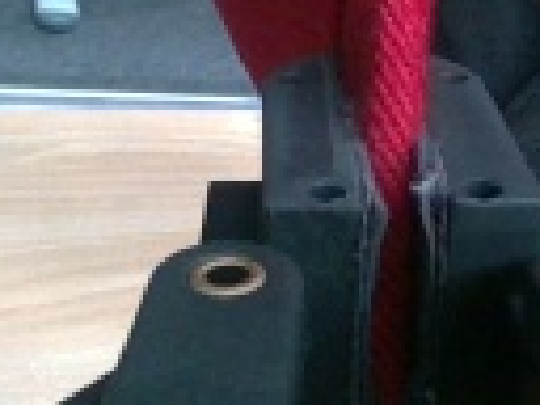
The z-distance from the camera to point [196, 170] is 49 cm.
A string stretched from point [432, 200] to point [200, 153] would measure 42 cm.
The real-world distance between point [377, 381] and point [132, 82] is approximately 140 cm.
